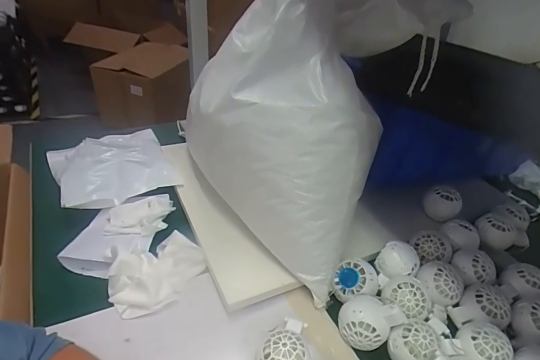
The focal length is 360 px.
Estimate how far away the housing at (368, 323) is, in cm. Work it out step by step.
Endpoints: (351, 347), (395, 304)
Actual span ≈ 7.6 cm
Apparent span = sqrt((395 - 351)^2 + (347 - 304)^2) = 62 px
Distance = focal length * actual span / apparent span = 360 * 7.6 / 62 = 44.1 cm
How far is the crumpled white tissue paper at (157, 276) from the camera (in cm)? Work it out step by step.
Endpoints: (108, 293), (205, 257)
Actual span ≈ 14.3 cm
Apparent span = sqrt((205 - 108)^2 + (293 - 257)^2) = 103 px
Distance = focal length * actual span / apparent span = 360 * 14.3 / 103 = 50.0 cm
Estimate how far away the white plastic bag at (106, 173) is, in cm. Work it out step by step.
Endpoints: (61, 206), (174, 168)
Actual span ≈ 22.1 cm
Apparent span = sqrt((174 - 61)^2 + (206 - 168)^2) = 119 px
Distance = focal length * actual span / apparent span = 360 * 22.1 / 119 = 66.9 cm
